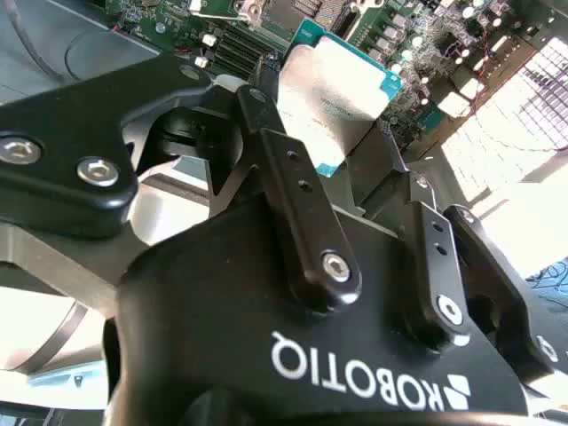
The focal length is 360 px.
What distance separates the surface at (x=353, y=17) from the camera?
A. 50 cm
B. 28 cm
B.
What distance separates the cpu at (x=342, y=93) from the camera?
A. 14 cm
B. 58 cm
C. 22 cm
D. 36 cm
A.
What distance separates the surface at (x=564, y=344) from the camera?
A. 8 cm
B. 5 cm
A.
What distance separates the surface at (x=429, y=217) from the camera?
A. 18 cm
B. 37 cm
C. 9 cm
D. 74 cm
C.
